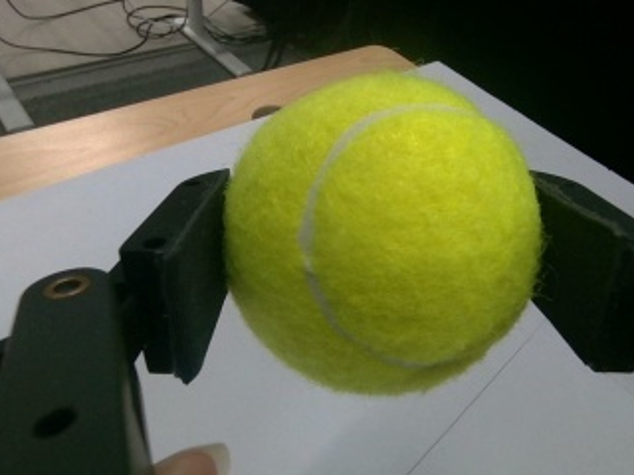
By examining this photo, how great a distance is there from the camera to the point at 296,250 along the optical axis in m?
0.085

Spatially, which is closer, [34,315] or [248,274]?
[34,315]

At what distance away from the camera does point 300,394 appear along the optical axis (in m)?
0.242

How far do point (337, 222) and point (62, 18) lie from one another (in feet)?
7.517

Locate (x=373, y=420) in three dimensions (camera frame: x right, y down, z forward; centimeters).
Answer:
(3.2, 10.2, 23.8)

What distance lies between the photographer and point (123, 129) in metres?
0.414

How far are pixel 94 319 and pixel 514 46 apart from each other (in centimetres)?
107.1

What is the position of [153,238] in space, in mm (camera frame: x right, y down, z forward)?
(-30, 0, 81)

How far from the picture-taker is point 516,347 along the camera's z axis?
282 millimetres

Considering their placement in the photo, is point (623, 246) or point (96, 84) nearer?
point (623, 246)

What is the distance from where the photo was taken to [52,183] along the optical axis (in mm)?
357

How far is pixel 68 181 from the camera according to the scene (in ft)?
1.085

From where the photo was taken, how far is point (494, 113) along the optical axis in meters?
0.495

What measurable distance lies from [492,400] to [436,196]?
0.224 m

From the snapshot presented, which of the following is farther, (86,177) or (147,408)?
(86,177)

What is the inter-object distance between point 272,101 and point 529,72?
662 millimetres

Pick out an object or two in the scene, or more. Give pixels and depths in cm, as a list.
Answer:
- tennis ball (383, 230): 7.8 cm

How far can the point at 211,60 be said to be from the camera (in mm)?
1848
